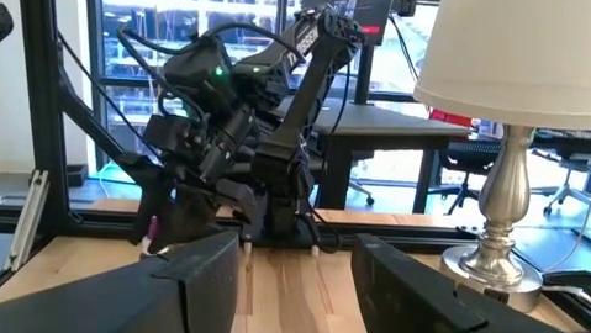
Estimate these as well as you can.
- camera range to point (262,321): 0.452m
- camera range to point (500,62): 0.426m
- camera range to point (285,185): 0.615m
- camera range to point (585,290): 0.551m
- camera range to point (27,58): 0.528m
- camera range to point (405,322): 0.077m
